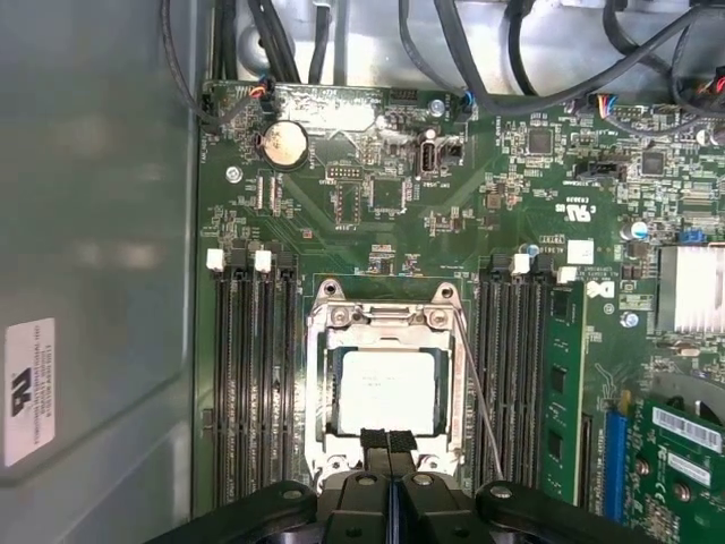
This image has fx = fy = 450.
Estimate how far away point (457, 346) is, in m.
0.218
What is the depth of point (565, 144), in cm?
22.1
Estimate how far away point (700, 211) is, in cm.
22.5
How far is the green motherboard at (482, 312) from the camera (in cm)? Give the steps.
True size ~ 22.9 cm
Edges: (197, 296), (659, 322)
Size in the image = sqrt((659 - 197)**2 + (322 - 296)**2) = 463 px
Distance = focal length * true size / size in the image = 450 * 22.9 / 463 = 22.3 cm
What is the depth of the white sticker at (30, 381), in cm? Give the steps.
True size ~ 3.0 cm
Edges: (30, 322), (30, 453)
Size in the image = 453 - 322 = 131 px
Distance = focal length * true size / size in the image = 450 * 3.0 / 131 = 10.3 cm
